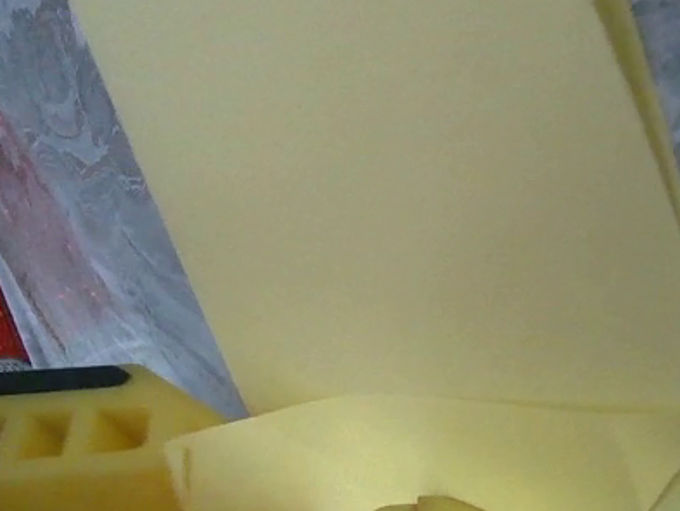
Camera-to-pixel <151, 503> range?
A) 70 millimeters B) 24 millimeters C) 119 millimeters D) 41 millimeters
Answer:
C)
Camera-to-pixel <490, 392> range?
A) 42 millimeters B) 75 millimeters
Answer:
B)
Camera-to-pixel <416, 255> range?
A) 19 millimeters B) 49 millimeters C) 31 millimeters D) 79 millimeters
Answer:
D)
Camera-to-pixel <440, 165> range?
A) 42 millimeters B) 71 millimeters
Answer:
B)
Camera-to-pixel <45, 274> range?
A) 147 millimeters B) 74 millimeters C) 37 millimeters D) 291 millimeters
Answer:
D)
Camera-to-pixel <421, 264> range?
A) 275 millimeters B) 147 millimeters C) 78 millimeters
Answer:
C)
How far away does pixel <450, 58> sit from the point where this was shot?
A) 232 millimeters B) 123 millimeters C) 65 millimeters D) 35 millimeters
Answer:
C)
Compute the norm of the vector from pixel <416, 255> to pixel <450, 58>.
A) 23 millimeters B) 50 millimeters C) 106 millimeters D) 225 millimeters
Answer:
A)
